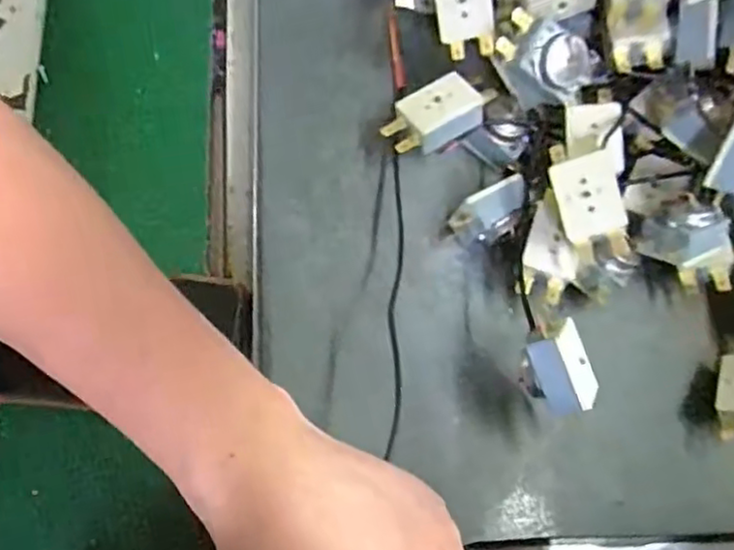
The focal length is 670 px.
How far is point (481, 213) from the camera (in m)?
0.342
